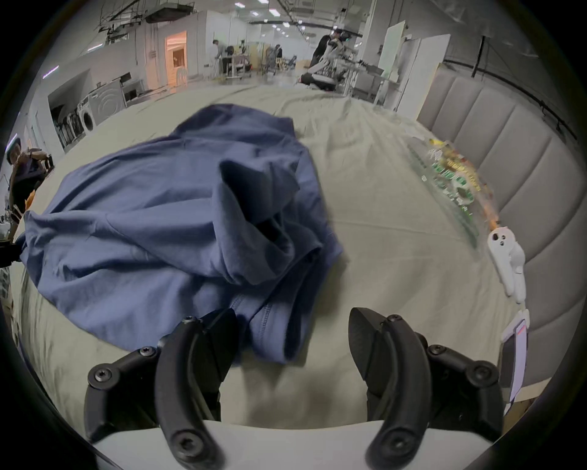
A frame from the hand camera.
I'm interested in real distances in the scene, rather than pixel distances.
* **line length the spot at column 419, row 247 to the spot at column 279, row 367:** 18.1 centimeters
* **range to the spot at column 156, row 216:** 12.2 centimeters
* **Euclidean distance the spot at column 228, row 273 to the spot at column 185, row 99:** 70.2 centimeters
* **depth of the spot at column 185, row 99:** 41.8 centimeters
* **lens-to-spot at column 228, row 273 distance:** 10.0 centimeters
